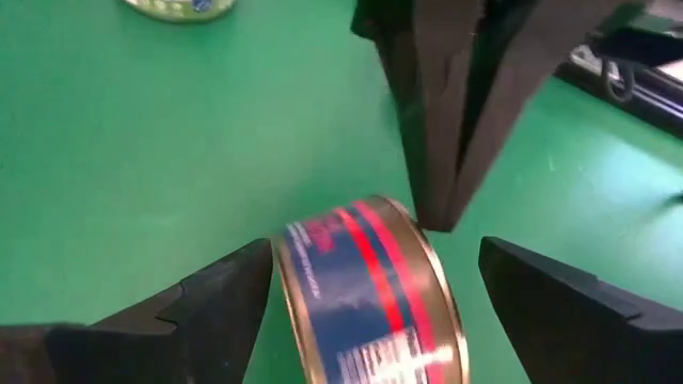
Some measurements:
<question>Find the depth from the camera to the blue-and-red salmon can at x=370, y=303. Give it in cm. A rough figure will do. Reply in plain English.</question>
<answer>Roughly 9 centimetres.</answer>
